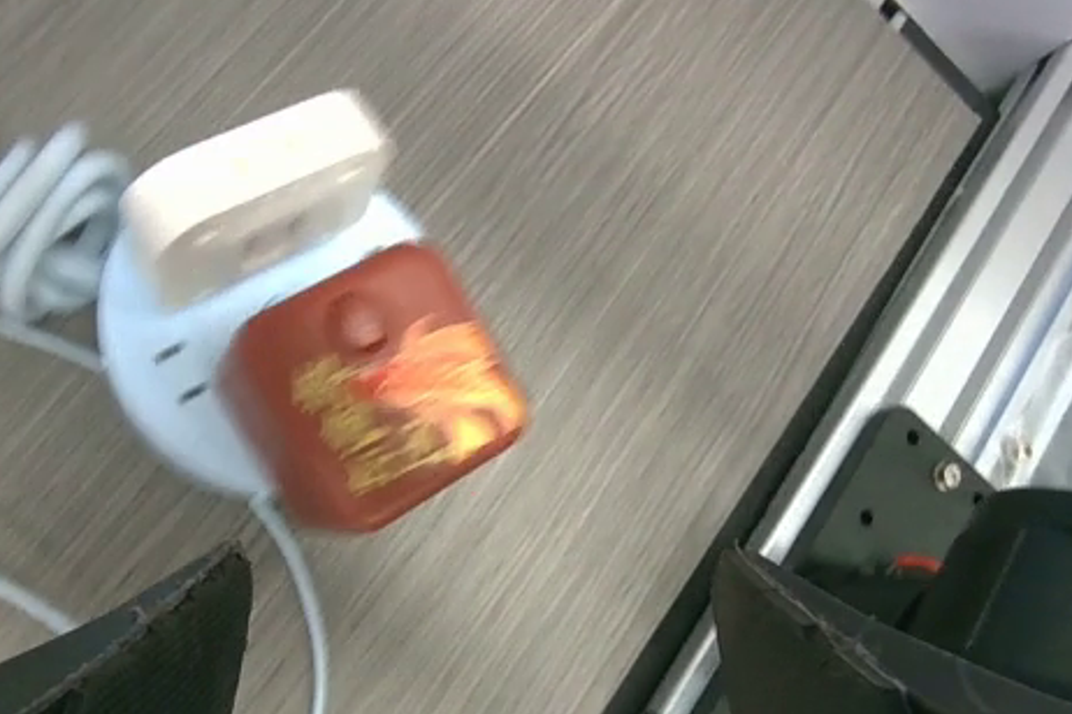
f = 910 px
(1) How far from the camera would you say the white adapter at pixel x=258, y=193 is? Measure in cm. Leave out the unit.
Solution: 20.5
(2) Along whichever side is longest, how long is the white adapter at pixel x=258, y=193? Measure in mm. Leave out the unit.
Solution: 65
